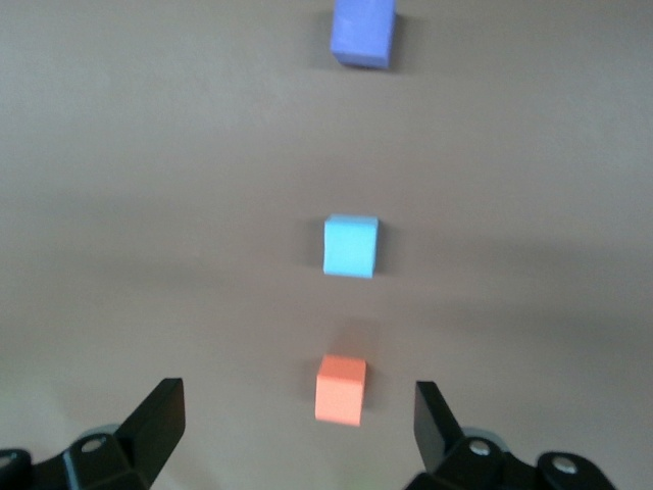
Q1. Project the fingertip-to-blue block located at (350, 245) vector onto the approach axis: how long is it?
A. 30.6 cm
B. 66.4 cm
A1. A.

Q2. Would the hand remain short of the purple block located at (362, 31) following a 20 cm forward move along its axis?
A. No
B. Yes
A2. B.

Q3. What horizontal-and-vertical displacement aligns the gripper with the purple block located at (362, 31)?
A. 4.8 cm left, 25.2 cm down
B. 4.8 cm right, 25.2 cm down
C. 4.8 cm right, 25.2 cm up
D. 4.8 cm left, 25.2 cm up
A3. C.

Q4. What lateral and vertical jog brings the TCP onto the line toward the blue block located at (350, 245)?
A. 3.9 cm left, 2.6 cm down
B. 3.9 cm left, 2.6 cm up
C. 3.9 cm right, 2.6 cm down
D. 3.9 cm right, 2.6 cm up
A4. D.

Q5. How far ahead of your fingertips is the orange block located at (341, 389), counting only the way the gripper faces?
A. 54.6 cm
B. 33.8 cm
A5. B.

Q6. How far is the orange block located at (341, 389) displaced sideways from the gripper fingers?
A. 3.0 cm right
B. 3.0 cm left
A6. A.

